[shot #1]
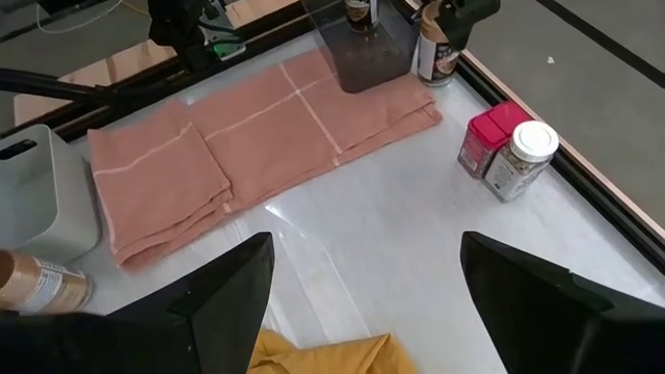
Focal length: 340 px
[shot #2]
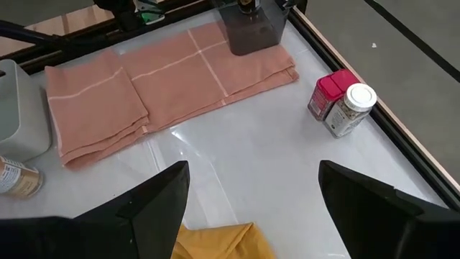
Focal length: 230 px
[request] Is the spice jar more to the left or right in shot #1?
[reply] Right.
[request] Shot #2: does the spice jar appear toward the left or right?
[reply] Right.
